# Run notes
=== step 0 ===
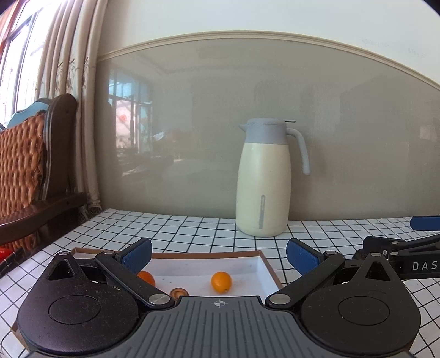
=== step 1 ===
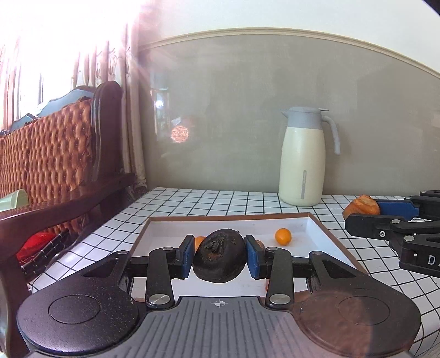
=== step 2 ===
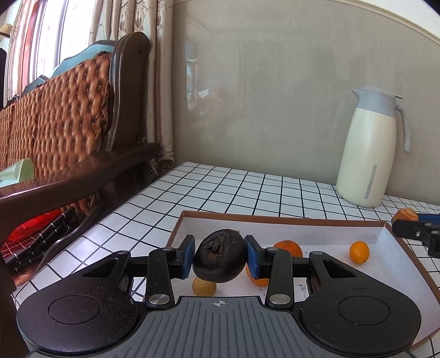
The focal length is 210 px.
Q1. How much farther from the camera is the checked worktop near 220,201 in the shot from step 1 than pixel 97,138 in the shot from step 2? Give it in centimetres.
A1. 15.7

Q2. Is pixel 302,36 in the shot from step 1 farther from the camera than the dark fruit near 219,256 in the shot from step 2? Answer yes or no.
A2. yes

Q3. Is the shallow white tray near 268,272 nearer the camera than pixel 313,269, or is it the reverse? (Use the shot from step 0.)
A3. pixel 313,269

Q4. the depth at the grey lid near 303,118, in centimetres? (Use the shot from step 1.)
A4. 49.0

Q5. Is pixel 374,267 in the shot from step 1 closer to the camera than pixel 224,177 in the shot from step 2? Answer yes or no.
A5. yes

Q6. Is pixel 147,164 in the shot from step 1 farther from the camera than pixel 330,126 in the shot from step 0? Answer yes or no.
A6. yes

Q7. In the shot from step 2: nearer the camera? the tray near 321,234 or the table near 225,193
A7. tray

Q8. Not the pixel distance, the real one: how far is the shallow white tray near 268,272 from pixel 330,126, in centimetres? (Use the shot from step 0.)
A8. 47.3

